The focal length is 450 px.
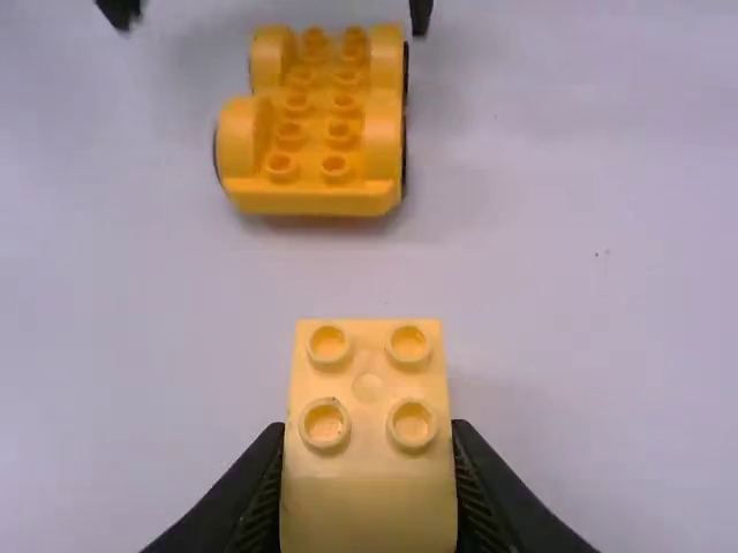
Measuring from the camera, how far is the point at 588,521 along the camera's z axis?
9.8 centimetres

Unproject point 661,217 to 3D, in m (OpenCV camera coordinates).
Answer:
(0.097, -0.022, 0.149)

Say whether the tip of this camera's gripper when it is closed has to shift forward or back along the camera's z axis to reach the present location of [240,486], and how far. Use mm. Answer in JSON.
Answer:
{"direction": "back", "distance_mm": 29}

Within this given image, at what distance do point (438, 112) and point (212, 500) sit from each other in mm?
168

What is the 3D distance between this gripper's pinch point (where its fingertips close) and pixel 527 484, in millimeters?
38

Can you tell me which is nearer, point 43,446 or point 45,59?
point 43,446

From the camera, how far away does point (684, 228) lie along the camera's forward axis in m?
0.146

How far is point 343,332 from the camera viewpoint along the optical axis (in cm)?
9.4

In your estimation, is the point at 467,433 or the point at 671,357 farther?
the point at 671,357

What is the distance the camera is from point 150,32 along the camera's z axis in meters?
0.238

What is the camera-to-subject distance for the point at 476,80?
201mm

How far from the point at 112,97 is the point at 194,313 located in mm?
133

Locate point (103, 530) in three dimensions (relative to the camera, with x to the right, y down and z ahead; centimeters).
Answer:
(-6.0, 5.6, 10.1)

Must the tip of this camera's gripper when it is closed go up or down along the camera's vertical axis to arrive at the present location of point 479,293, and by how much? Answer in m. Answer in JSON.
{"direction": "up", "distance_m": 0.031}

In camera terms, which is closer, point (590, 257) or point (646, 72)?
point (590, 257)

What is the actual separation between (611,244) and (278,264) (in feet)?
0.348

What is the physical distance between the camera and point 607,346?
123 mm

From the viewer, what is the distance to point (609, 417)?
0.111 metres

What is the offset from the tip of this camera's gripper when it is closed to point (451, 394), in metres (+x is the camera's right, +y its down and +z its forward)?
(0.020, -0.006, 0.021)

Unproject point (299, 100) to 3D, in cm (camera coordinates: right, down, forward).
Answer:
(-2.5, -6.2, 15.5)

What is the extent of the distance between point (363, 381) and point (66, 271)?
0.114 metres

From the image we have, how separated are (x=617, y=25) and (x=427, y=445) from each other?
24.2 centimetres

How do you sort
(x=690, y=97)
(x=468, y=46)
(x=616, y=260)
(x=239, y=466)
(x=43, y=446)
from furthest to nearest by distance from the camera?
(x=468, y=46) > (x=690, y=97) > (x=616, y=260) > (x=43, y=446) > (x=239, y=466)

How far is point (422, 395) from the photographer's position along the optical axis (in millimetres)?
89

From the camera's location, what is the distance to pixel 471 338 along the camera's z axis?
126 millimetres

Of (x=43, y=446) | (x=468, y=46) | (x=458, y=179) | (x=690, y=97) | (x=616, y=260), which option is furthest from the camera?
(x=468, y=46)

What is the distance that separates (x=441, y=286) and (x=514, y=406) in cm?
4.0
